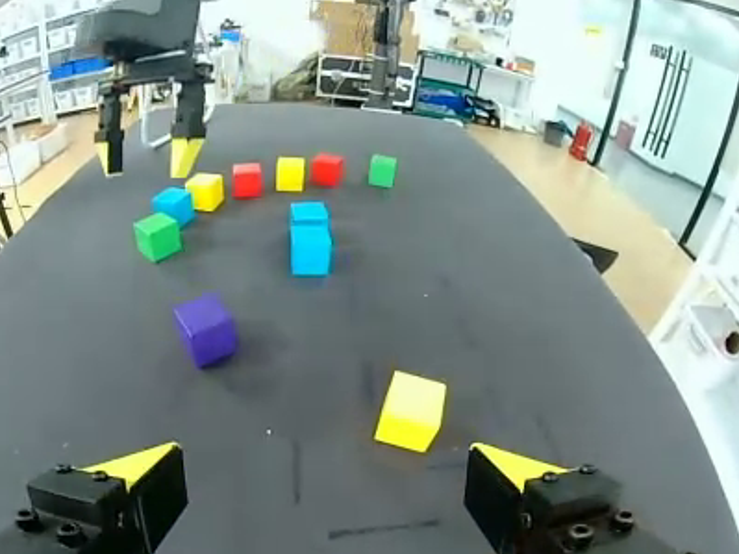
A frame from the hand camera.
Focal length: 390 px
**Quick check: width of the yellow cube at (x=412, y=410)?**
0.031 m

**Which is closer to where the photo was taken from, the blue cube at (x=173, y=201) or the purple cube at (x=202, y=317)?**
the purple cube

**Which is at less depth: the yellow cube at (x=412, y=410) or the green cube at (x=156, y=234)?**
the yellow cube

